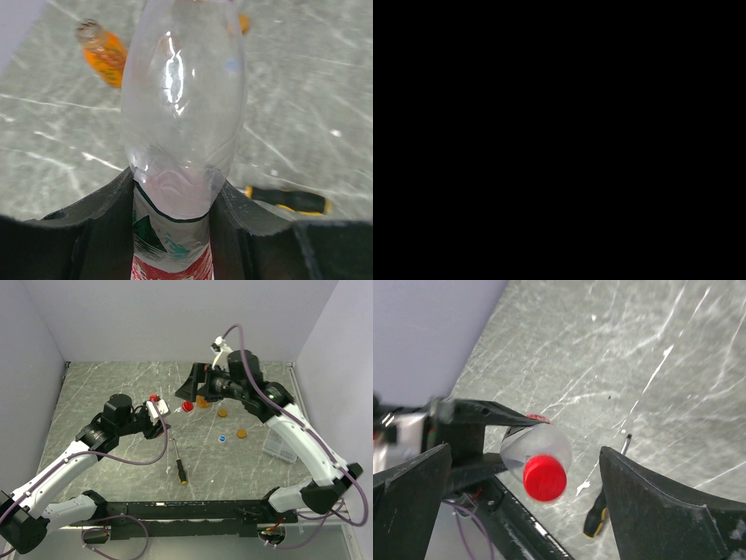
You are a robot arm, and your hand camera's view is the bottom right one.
### Tell me the gap between the fingertips and the red cap at (544, 477). (Unit: centimeters)
3.5 centimetres

